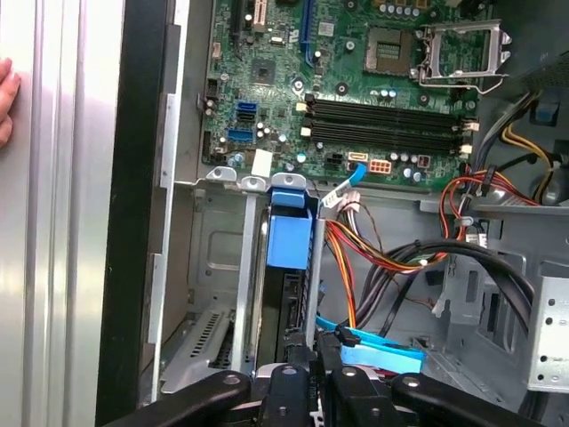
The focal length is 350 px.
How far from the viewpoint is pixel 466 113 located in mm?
318

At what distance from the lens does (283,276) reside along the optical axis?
0.186 metres

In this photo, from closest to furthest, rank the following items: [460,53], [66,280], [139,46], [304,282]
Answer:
[139,46], [304,282], [460,53], [66,280]

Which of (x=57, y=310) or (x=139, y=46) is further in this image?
(x=57, y=310)

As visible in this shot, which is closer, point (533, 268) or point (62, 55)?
point (533, 268)

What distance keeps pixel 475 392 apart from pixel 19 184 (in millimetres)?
426

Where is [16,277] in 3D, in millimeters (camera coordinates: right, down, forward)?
(-257, 57, 334)

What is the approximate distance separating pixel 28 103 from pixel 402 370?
38.3 cm

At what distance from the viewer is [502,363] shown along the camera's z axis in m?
0.253

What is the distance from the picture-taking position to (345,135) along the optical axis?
0.311 metres

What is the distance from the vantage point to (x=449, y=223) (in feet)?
1.076

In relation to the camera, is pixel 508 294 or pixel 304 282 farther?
pixel 508 294

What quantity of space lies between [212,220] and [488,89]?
10.79 inches

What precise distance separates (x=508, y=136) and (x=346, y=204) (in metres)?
0.146

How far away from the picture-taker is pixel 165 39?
0.527 feet

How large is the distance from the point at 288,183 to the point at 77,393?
32.3 centimetres

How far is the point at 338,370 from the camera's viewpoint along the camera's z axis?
0.114 m

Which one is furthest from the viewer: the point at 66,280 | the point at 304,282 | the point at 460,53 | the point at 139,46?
the point at 66,280

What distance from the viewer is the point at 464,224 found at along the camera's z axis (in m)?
0.292

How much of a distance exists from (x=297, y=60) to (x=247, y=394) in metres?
0.286

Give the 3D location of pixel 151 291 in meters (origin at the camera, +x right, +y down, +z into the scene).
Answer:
(-0.064, 0.035, 0.170)

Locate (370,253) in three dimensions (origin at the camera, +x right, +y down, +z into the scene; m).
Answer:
(0.069, 0.029, 0.281)

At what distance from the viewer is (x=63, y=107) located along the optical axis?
327 millimetres
